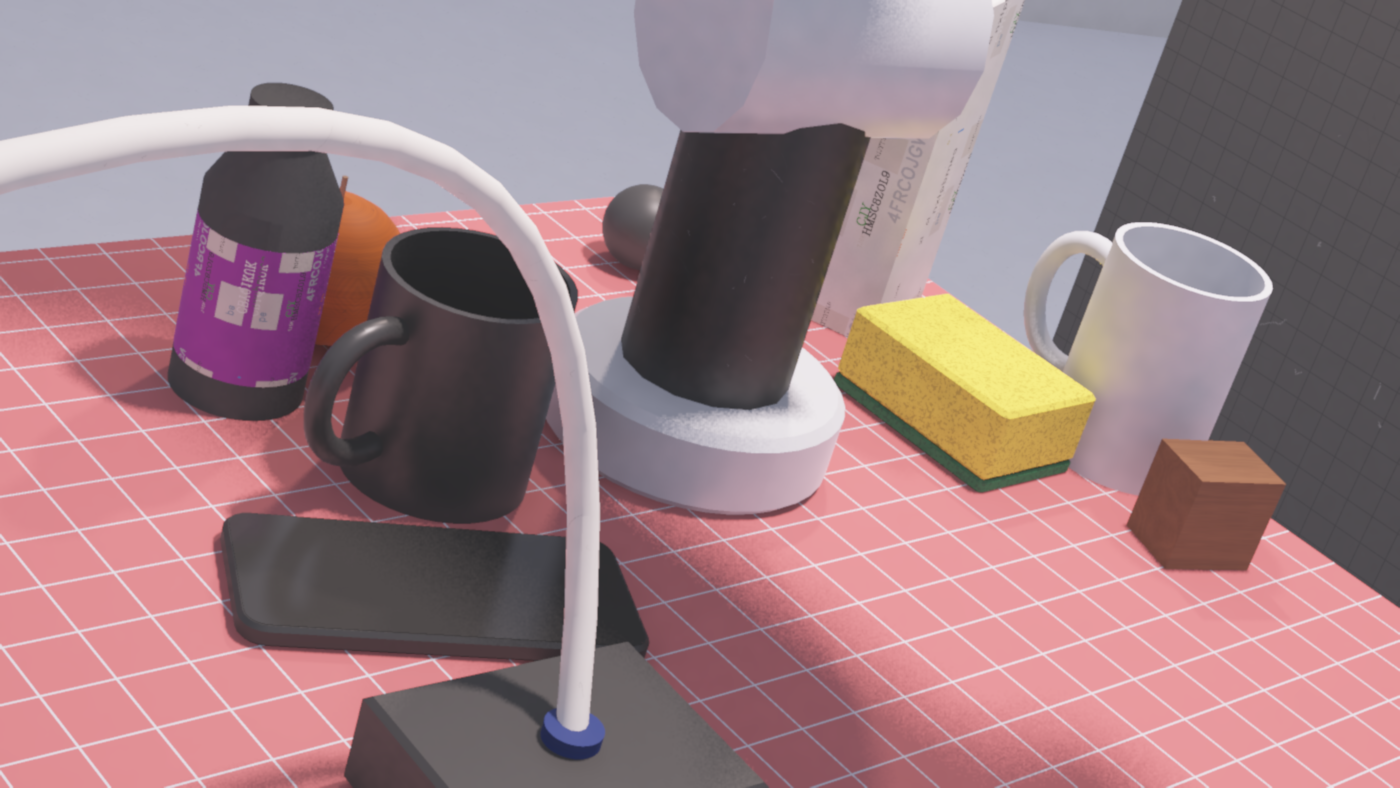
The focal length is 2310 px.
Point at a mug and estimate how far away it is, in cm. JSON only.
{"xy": [440, 381], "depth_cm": 81.0}
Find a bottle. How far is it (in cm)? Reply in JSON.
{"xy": [257, 275], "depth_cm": 83.3}
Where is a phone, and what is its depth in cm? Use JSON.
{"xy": [411, 588], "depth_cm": 78.1}
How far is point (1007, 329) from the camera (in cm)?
340.9
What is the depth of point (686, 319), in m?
0.883
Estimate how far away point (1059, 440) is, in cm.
98.8
